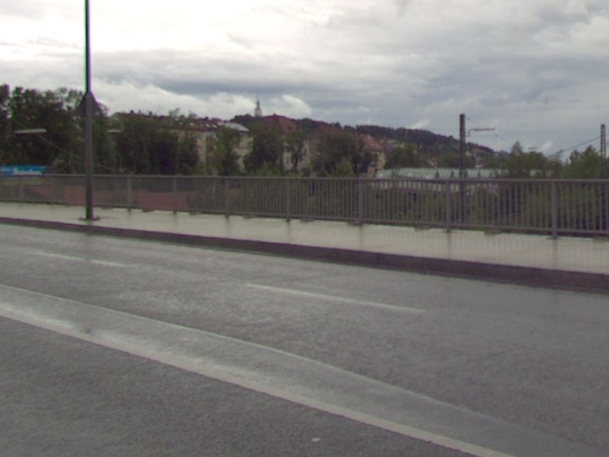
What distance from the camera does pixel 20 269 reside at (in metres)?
13.3

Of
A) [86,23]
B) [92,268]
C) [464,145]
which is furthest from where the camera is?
[464,145]

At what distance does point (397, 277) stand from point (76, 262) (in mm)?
5486

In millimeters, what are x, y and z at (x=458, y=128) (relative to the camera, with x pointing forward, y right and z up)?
(74185, 13623, 8460)

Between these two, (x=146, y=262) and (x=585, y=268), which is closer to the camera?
(x=585, y=268)

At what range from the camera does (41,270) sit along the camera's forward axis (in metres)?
13.0

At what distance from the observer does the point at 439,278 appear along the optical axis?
12102 millimetres

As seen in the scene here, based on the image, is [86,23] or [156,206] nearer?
[86,23]

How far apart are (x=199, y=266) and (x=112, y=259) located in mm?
2139

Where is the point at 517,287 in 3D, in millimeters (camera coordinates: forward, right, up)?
(11263, 2847, -776)

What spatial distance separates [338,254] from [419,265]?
1790 mm

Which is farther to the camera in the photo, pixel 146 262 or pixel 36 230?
pixel 36 230

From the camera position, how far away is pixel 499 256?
41.4ft

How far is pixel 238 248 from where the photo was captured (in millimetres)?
16306

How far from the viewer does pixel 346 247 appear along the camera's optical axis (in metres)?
14.5

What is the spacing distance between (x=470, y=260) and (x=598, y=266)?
1852 mm

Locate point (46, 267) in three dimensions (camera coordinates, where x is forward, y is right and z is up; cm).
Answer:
(1365, -377, -52)

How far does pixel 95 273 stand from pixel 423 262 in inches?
184

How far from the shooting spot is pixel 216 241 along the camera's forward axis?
1691 centimetres

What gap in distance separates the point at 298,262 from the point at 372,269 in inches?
79.6

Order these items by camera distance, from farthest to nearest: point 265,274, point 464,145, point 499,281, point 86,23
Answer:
point 464,145 > point 86,23 > point 265,274 > point 499,281

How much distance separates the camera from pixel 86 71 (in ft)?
72.6

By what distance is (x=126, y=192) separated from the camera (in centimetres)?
2575
